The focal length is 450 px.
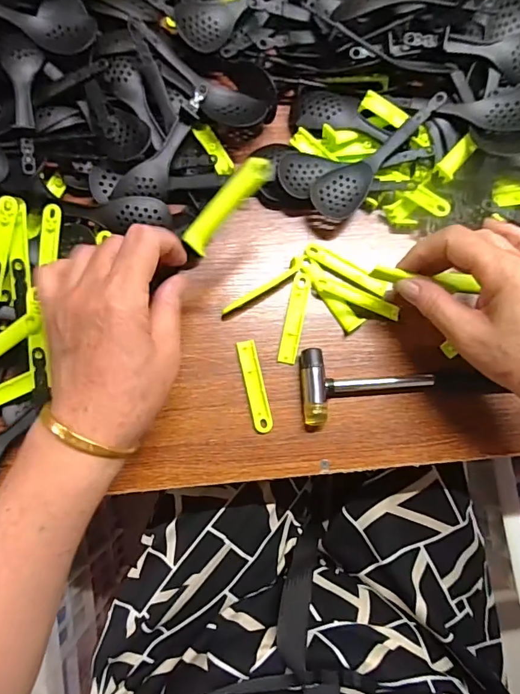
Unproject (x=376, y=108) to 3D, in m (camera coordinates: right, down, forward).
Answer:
(0.097, -0.196, 0.401)

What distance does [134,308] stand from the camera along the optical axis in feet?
0.870

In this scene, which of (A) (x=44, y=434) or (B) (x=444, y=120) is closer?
(A) (x=44, y=434)

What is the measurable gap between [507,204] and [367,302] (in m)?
0.150

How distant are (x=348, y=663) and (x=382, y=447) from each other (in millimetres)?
172

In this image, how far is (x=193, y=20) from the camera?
0.399 metres

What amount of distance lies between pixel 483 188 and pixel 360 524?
322 mm

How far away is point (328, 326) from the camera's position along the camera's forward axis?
390 mm

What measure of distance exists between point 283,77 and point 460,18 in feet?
0.504

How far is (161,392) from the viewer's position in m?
0.280

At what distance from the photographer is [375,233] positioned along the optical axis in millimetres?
407

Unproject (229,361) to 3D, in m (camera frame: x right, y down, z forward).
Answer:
(-0.026, 0.013, 0.378)

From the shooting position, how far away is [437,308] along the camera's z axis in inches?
12.81

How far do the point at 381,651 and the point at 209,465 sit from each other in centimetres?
21.0

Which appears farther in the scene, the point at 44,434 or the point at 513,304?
the point at 513,304

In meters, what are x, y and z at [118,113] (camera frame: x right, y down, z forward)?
(-0.114, -0.185, 0.383)

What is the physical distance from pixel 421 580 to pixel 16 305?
429 mm

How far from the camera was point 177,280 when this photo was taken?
323 millimetres

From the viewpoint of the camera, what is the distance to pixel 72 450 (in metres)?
0.255

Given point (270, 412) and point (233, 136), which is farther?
point (233, 136)

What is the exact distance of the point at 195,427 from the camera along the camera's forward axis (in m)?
0.365

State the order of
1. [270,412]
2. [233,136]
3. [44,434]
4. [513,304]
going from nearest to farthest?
[44,434] → [513,304] → [270,412] → [233,136]

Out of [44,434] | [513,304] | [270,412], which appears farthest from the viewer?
[270,412]
